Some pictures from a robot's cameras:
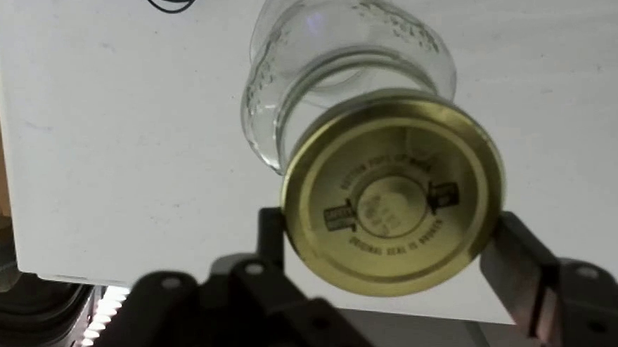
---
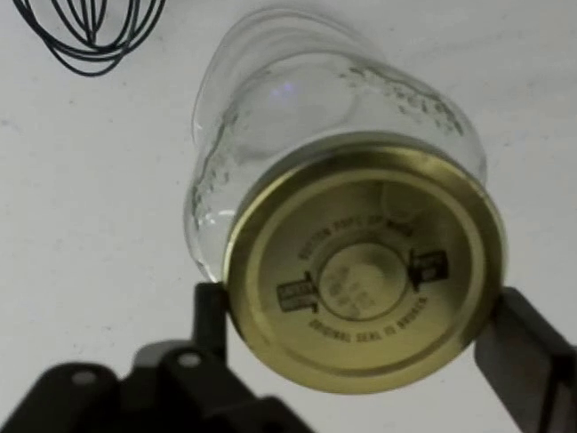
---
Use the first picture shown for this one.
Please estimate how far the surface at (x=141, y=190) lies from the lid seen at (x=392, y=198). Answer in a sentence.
The estimated distance from the lid seen at (x=392, y=198) to the surface at (x=141, y=190) is 26.8 centimeters.
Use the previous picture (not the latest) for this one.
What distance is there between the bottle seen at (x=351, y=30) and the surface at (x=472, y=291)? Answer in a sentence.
As the crow flies, the bottle seen at (x=351, y=30) to the surface at (x=472, y=291) is 31.6 centimeters.
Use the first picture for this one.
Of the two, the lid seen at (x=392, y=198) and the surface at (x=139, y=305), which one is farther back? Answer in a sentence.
As for the lid seen at (x=392, y=198) and the surface at (x=139, y=305), the farther away is the lid seen at (x=392, y=198).
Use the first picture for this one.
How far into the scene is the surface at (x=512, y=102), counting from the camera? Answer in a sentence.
The surface at (x=512, y=102) appears at a camera distance of 35.4 centimeters.
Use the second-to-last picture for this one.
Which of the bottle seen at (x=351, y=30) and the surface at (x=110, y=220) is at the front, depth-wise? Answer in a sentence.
From the camera's viewpoint, the closer of the bottle seen at (x=351, y=30) and the surface at (x=110, y=220) is the bottle seen at (x=351, y=30).
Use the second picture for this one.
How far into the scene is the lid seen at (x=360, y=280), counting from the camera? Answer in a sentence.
The range from the camera to the lid seen at (x=360, y=280) is 15.2 centimeters.
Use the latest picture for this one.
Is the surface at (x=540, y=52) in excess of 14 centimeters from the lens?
Yes.
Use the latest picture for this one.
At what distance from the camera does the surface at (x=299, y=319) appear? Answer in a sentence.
The surface at (x=299, y=319) lies at roughly 15.5 centimeters from the camera.
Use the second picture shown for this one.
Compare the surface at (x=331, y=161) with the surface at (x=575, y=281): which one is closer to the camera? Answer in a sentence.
Between the surface at (x=331, y=161) and the surface at (x=575, y=281), the one closer to the camera is the surface at (x=331, y=161).
